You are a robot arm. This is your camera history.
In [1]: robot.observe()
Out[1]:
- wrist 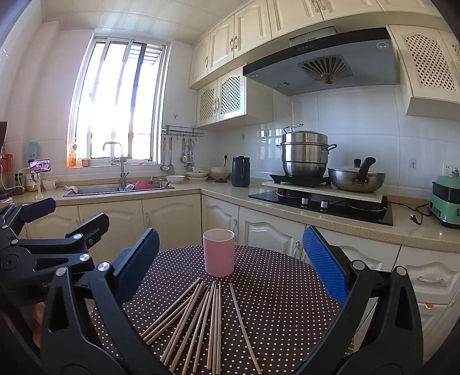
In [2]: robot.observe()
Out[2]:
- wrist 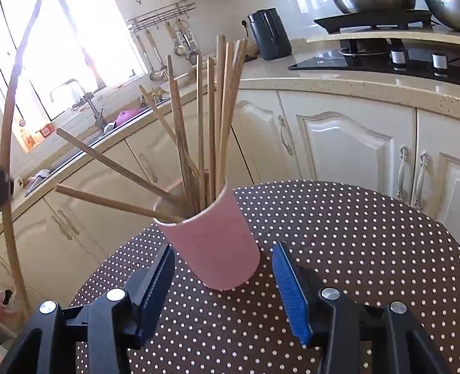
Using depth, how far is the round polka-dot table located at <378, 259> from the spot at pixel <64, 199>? 1003mm
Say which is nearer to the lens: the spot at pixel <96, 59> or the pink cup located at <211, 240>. the pink cup located at <211, 240>
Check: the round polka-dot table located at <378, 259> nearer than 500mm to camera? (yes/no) yes
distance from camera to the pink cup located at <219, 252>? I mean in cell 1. 396mm
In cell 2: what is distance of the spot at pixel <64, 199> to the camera 791mm
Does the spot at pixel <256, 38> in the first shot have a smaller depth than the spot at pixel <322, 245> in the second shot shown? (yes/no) no
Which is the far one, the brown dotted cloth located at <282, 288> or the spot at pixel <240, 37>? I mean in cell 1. the spot at pixel <240, 37>
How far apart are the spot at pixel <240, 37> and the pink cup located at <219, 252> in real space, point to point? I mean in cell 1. 1388mm
